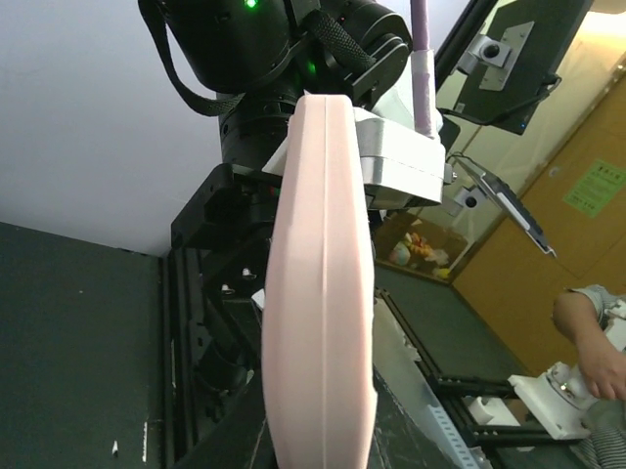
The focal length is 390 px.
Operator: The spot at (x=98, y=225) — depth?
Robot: around 66.6 centimeters
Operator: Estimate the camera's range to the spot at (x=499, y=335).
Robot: around 318.4 centimeters
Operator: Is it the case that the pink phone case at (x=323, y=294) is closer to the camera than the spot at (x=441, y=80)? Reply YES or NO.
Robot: YES
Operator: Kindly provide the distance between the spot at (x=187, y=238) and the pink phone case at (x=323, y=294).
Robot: around 13.5 centimeters
